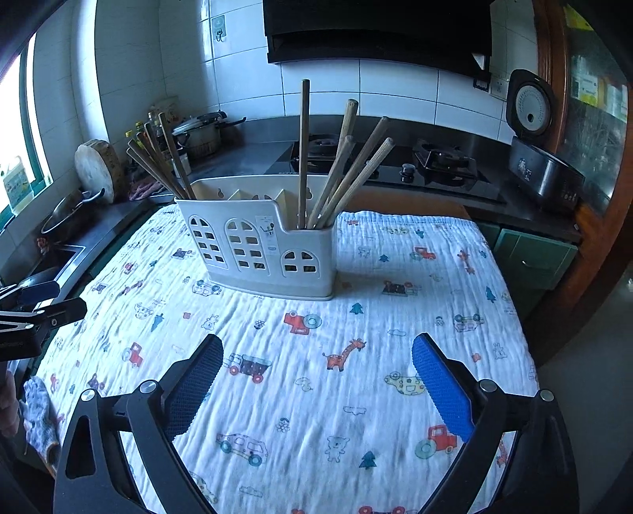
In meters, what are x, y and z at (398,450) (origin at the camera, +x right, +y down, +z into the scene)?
(0.077, 0.167, 0.170)

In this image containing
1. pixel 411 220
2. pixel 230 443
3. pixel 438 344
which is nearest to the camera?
pixel 230 443

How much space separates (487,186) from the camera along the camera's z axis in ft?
2.06

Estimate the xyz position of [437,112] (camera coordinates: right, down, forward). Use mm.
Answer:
(517, -660, 777)

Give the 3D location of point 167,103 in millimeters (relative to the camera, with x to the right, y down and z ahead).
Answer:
(-743, -835, 848)

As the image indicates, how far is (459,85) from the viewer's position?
65.9 centimetres

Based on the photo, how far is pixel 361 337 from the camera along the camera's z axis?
0.879 feet

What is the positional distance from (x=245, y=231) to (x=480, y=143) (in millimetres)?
1095

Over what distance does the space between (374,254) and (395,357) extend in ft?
0.58

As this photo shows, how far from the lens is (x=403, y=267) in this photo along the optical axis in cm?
35.0

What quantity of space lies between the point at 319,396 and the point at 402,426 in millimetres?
88

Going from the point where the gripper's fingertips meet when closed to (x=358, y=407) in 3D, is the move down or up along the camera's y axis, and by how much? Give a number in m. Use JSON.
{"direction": "down", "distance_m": 0.097}

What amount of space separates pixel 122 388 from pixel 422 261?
0.47 meters

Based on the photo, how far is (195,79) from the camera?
810 mm

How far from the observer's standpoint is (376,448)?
0.571ft

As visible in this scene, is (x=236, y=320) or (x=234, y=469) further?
(x=236, y=320)

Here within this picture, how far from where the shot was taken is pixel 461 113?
74.3 cm

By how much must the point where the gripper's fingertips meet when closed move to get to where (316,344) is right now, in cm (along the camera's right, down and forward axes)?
(0.1, 4.7, 13.4)

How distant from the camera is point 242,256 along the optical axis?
28.5 centimetres

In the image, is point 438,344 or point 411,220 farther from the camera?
point 411,220

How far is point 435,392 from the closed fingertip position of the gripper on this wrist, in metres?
0.07

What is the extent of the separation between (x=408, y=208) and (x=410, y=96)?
66.9 centimetres

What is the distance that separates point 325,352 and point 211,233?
19.2 cm

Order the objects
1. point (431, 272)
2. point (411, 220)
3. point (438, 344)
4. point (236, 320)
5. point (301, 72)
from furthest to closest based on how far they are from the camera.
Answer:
1. point (301, 72)
2. point (411, 220)
3. point (431, 272)
4. point (236, 320)
5. point (438, 344)

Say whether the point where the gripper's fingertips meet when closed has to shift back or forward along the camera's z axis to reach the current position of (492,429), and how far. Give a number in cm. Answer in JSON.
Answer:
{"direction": "back", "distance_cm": 8.5}

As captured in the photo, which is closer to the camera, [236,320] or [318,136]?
[236,320]

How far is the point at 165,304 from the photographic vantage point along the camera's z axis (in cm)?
31.5
